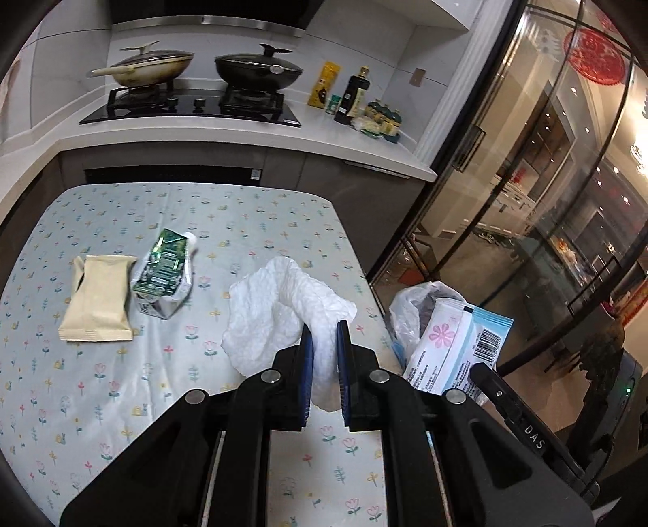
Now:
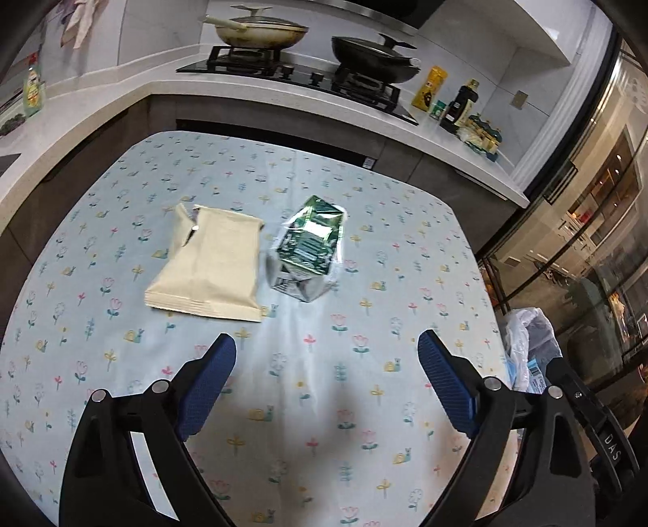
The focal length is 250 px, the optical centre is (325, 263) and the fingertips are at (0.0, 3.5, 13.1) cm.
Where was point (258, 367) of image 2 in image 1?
[134, 374]
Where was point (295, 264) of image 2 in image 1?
[145, 291]
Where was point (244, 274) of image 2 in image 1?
[115, 305]
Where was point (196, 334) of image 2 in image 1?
[94, 356]
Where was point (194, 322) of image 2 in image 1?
[92, 347]
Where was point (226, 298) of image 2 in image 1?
[106, 326]
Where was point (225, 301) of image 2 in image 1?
[106, 328]
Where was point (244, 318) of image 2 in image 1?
[121, 338]
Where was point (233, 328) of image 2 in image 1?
[116, 348]
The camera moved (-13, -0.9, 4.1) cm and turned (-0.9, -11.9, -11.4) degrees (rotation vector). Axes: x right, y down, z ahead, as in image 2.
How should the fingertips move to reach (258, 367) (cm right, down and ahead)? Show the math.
Same point in image 1: (134, 374)
Lens distortion: too large to triangulate
Estimated depth ≈ 19.8 cm
Right of the camera ≈ -5.7 cm
Down from the camera ≈ 9.0 cm
From the fingertips = (right, down, depth) − fingertips = (-5.7, 9.0, 19.8) − (0.0, 3.5, 13.1) = (-5.7, 5.5, 6.7) cm
Between the fingers? no
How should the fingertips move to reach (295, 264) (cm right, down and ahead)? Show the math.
Same point in image 1: (145, 291)
Lens distortion: too large to triangulate
Estimated depth ≈ 22.1 cm
Right of the camera = (x − centre x) × depth ÷ focal length = (295 − 325) × 22.1 ÷ 250 = -2.7 cm
Down from the camera = (y − centre y) × depth ÷ focal length = (264 − 263) × 22.1 ÷ 250 = 0.1 cm
From the fingertips = (right, down, depth) − fingertips = (-2.7, 0.1, 22.1) − (0.0, 3.5, 13.1) = (-2.7, -3.4, 9.0) cm
Between the fingers? no
